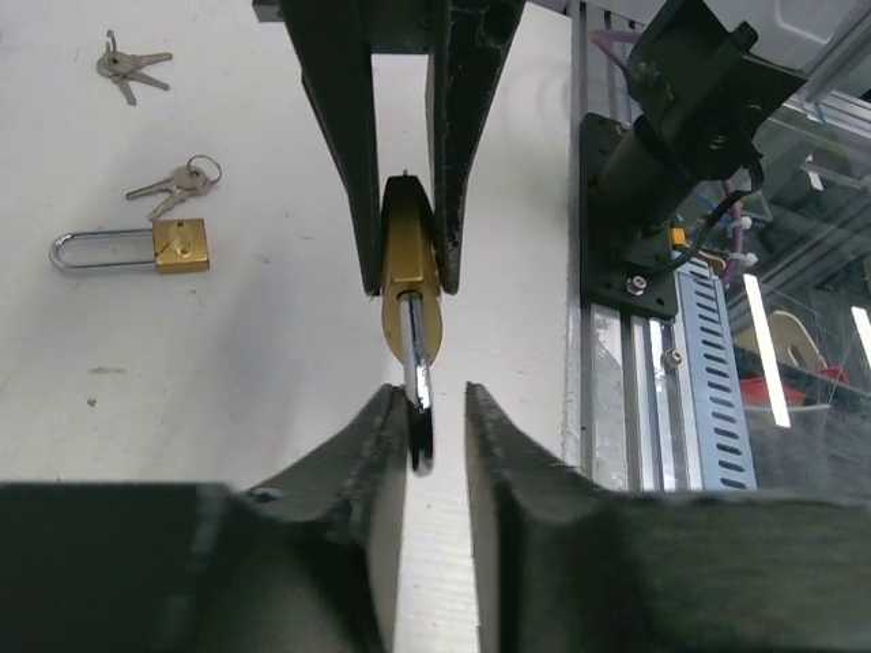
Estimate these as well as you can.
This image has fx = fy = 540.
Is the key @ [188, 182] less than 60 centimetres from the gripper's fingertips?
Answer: Yes.
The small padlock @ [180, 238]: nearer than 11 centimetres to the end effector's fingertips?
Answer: No.
